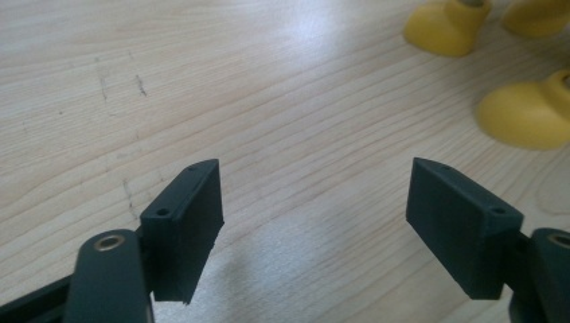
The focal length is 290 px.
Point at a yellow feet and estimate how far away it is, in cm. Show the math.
Pixel: (531, 115)
Endpoints: (522, 84), (522, 147)
Size in the image = 147 − 84 = 63 px
Actual size ≈ 3.3 cm
Distance = focal length × actual size ÷ size in the image = 290 × 3.3 ÷ 63 = 15.2 cm
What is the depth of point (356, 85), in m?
0.18
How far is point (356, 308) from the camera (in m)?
0.11
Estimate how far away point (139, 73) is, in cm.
18.1
